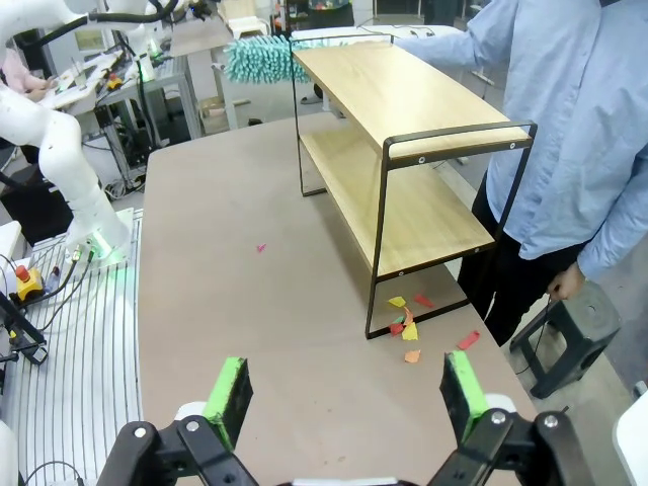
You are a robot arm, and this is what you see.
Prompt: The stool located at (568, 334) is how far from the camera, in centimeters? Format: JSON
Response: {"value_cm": 107.8}

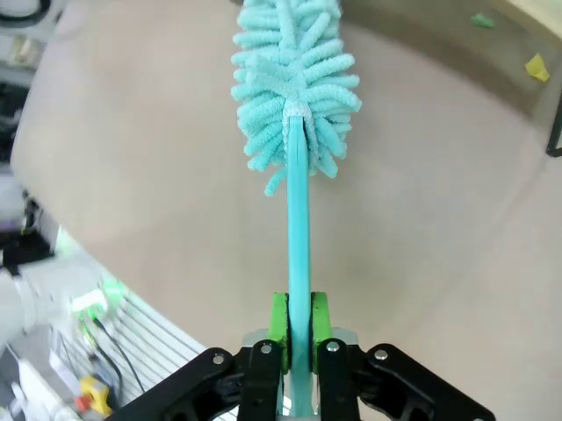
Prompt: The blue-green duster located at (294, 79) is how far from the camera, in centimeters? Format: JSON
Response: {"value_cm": 13.7}

